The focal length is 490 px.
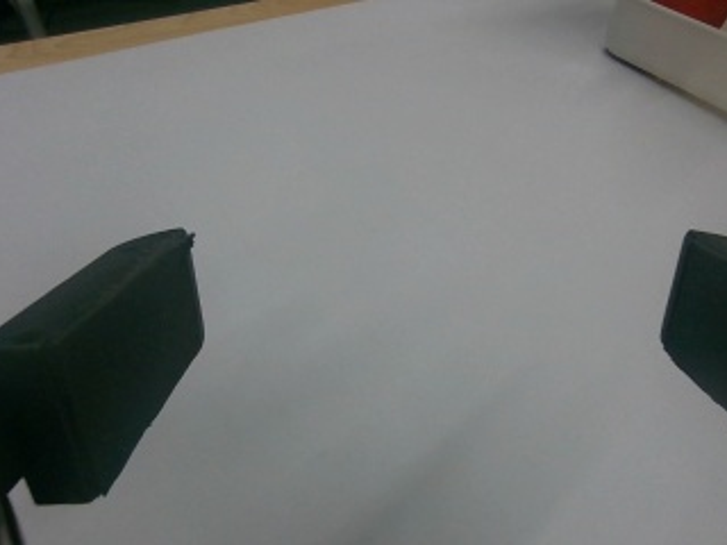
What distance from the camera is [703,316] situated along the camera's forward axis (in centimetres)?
6.5

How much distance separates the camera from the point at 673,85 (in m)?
0.366

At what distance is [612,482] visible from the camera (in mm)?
166

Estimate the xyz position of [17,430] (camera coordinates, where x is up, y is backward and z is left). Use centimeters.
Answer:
(-1.8, -5.9, 3.9)

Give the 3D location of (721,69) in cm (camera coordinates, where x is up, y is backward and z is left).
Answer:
(14.5, -33.0, -25.4)

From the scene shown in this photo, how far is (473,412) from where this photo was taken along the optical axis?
18.0 centimetres

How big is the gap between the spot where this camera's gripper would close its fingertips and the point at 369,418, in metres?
0.089

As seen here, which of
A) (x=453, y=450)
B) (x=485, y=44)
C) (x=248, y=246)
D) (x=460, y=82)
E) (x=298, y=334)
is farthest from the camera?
(x=485, y=44)

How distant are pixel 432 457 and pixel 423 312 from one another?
0.062 metres

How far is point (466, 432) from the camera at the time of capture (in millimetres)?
174

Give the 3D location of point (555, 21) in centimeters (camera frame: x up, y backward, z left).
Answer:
(22.9, -43.6, -17.5)

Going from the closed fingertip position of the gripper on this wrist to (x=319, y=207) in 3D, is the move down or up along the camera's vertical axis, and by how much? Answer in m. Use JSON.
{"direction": "up", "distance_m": 0.027}

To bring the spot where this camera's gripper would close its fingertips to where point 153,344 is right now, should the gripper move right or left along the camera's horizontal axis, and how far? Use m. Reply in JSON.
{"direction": "left", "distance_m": 0.043}

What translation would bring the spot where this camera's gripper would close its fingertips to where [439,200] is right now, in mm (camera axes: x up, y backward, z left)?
(33, -150, -28)

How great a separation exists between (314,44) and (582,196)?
0.715 feet

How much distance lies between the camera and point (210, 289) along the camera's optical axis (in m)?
0.207

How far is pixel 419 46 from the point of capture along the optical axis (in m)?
0.372

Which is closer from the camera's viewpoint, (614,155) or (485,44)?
(614,155)

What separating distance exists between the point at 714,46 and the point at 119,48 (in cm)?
40.4

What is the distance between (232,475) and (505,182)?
202 mm

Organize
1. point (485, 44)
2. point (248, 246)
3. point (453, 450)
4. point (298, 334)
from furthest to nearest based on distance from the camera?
1. point (485, 44)
2. point (248, 246)
3. point (298, 334)
4. point (453, 450)

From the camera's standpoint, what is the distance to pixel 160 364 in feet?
0.245

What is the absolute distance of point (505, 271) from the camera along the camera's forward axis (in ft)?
0.749

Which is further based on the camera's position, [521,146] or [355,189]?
[521,146]

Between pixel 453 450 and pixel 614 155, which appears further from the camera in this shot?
pixel 614 155

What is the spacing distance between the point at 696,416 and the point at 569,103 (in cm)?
23.5

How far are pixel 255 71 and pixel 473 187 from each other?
0.542 ft
